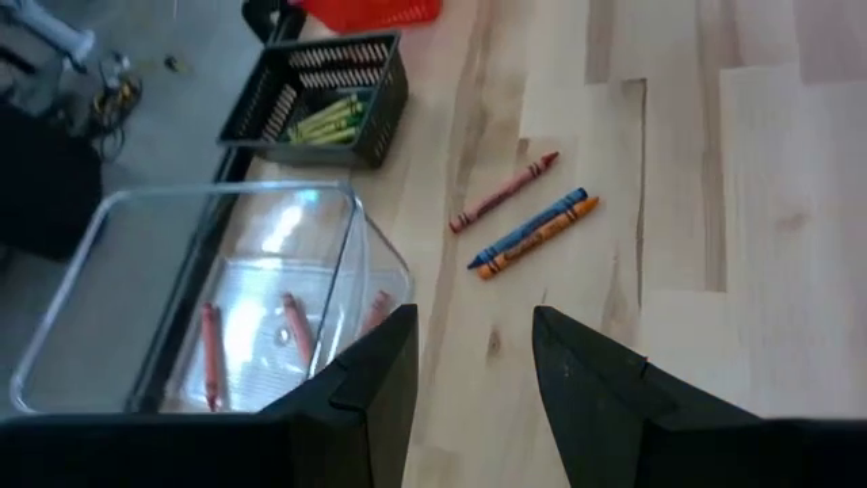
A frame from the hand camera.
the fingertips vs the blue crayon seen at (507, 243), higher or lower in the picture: lower
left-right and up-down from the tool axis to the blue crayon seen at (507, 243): right by 3.6 cm, then down by 4.2 cm
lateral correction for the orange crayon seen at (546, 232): right
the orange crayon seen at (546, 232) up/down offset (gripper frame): down by 3.3 cm
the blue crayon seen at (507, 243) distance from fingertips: 18.9 cm
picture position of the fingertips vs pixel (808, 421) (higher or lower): higher
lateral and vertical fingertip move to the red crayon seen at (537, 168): right by 5.9 cm, then up by 0.3 cm
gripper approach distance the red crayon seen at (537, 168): 21.2 cm
